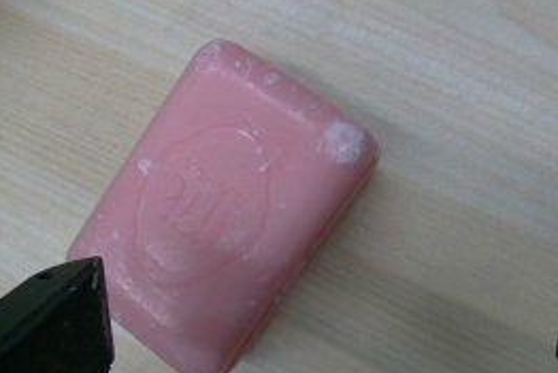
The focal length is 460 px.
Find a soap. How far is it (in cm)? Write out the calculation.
Pixel: (245, 169)
Opposite edges: (132, 332), (301, 86)
Size in the image = √((301 − 132)² + (332 − 86)²) = 298 px
Physical size ≈ 7.5 cm
Depth = focal length × physical size / size in the image = 460 × 7.5 / 298 = 11.6 cm
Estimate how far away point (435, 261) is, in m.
0.134
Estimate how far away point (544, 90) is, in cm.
12.9
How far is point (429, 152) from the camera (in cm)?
13.5
